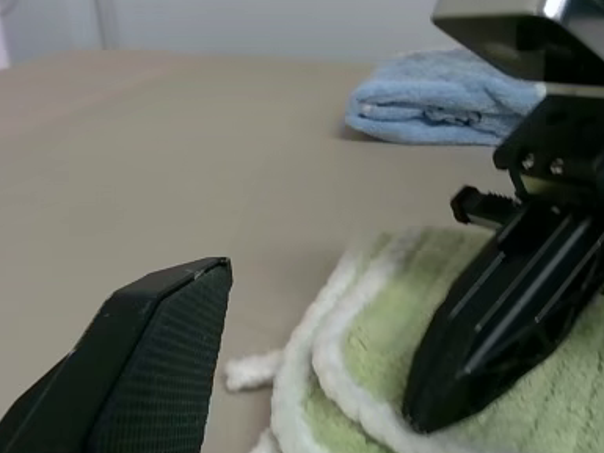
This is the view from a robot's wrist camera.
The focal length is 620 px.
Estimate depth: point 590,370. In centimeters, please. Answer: about 17.3 centimeters
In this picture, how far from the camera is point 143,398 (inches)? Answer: about 2.8 inches
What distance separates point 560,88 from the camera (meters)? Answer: about 0.179 meters
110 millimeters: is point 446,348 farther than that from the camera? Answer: yes
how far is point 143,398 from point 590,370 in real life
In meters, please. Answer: about 0.146 meters
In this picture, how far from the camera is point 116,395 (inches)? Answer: about 2.6 inches
